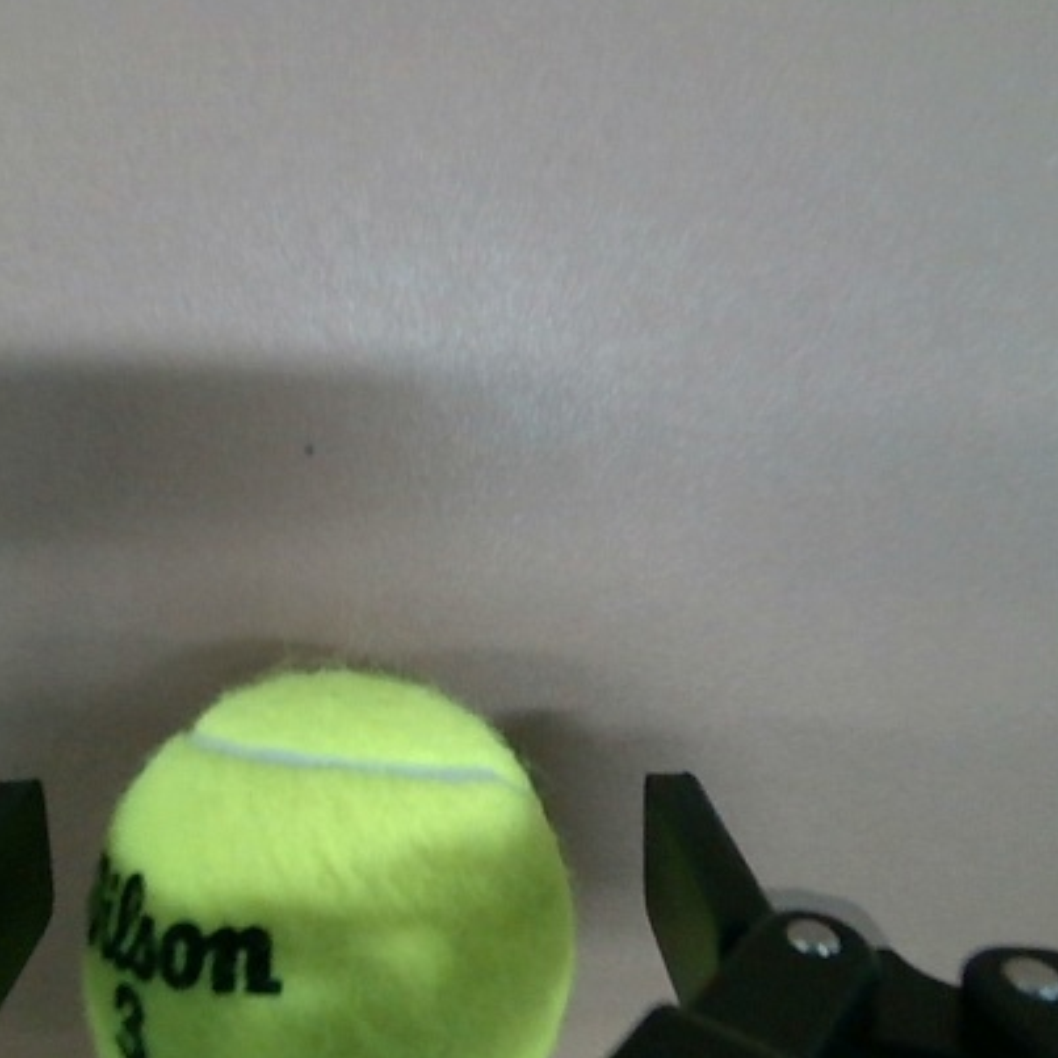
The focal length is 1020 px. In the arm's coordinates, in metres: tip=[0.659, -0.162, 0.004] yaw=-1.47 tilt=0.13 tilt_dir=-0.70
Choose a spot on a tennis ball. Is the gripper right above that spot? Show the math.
Tennis ball: at (332, 880)
Spot straight below the gripper: (349, 807)
Error right in the image ≈ -0.003 m
Error up in the image ≈ 0.011 m (as if seen from straight overhead; perspective puts the point's pixel below the landing spot)
Image right, in the arm's axes = (cos(yaw), sin(yaw)) = (cos(-1.47), sin(-1.47)) = (0.101, -0.995)
Image up, in the arm's axes = (-sin(yaw), cos(yaw)) = (0.995, 0.101)
Move = error right × image right + error up × image up = -0.003 × (0.101, -0.995) + 0.011 × (0.995, 0.101) = (0.011, 0.004) m
Goal = tip + move = (0.659, -0.162) + (0.011, 0.004) = (0.670, -0.158) m
Length of the move = √(0.011² + 0.004²) = 0.012 m
Lined up (within 0.02 m)? 0.012 < 0.02, so yes
